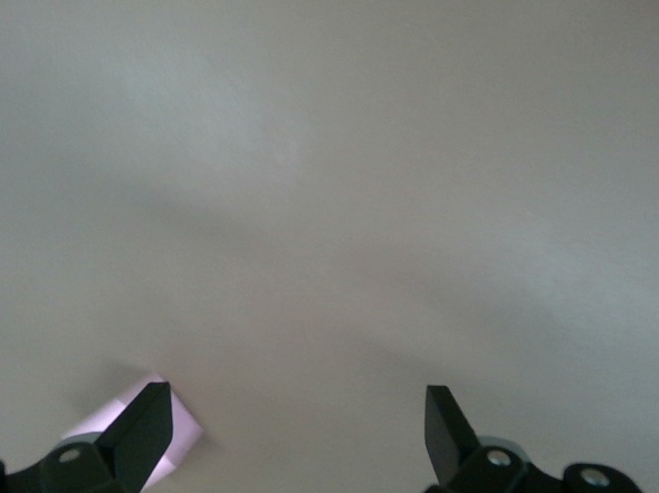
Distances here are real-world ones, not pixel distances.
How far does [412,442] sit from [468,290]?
0.14 meters

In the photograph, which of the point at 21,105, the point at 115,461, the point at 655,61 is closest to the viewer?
the point at 115,461

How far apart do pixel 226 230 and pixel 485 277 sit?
0.736 ft

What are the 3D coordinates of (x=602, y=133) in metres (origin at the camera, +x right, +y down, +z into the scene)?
(0.221, -0.092, 0.349)

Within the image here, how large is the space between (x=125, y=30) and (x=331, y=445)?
15.80 inches

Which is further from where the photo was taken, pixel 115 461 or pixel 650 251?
pixel 650 251

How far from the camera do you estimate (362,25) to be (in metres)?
0.35

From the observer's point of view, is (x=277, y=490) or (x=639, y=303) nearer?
(x=639, y=303)

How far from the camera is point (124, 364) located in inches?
15.35

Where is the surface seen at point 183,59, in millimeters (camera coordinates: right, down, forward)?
(-122, -157, 359)

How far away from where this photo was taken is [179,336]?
385 mm

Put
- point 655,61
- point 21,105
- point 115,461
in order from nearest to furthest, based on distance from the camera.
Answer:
point 115,461 < point 655,61 < point 21,105

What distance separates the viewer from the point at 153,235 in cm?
37.6

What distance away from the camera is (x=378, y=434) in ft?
1.27

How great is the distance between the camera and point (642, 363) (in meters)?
0.37

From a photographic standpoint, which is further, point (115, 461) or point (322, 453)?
point (322, 453)

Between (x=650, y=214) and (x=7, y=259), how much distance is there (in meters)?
0.56

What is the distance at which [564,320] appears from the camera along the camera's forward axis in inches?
14.45

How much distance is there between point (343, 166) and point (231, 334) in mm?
176

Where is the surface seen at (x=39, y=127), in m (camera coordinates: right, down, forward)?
(-0.252, -0.103, 0.370)

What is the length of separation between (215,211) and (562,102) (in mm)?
300

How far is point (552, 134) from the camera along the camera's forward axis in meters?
0.35

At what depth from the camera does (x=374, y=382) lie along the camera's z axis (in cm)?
38.1
